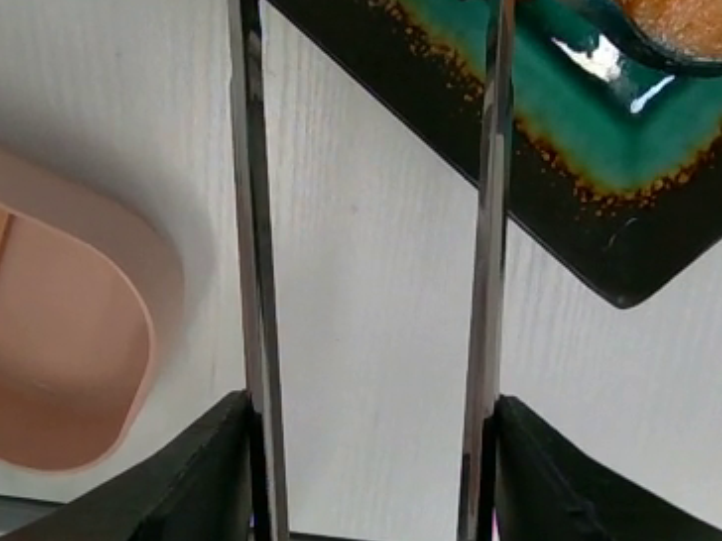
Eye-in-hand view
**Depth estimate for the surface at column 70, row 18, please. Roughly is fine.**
roughly 26 cm

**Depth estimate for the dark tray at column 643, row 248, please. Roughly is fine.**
roughly 25 cm

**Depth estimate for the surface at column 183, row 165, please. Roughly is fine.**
roughly 28 cm

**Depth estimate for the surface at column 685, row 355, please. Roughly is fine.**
roughly 29 cm

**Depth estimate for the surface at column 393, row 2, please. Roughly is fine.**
roughly 23 cm

